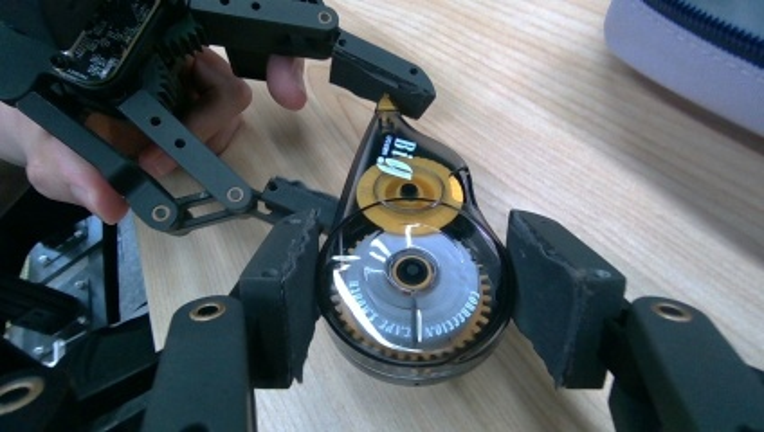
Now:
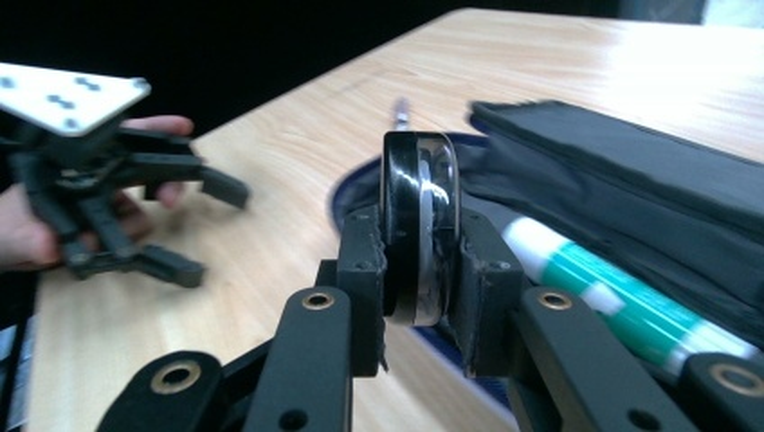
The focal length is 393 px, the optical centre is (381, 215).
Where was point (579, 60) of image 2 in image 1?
out of view
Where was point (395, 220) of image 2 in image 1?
moved
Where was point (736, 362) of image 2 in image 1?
on the gripper
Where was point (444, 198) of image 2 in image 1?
moved
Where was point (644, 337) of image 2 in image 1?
out of view
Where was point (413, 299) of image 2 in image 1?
moved
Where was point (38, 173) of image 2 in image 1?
out of view
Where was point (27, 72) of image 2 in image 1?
out of view
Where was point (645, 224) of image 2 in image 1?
out of view
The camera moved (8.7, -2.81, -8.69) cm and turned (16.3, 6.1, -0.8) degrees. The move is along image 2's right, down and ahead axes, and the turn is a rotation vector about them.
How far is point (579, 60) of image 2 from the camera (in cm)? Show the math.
Match in image 1: out of view, so can't triangulate
Estimated depth: about 37.4 cm
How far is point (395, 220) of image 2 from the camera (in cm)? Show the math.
Match in image 1: it moved, so can't triangulate
Estimated depth: about 8.8 cm
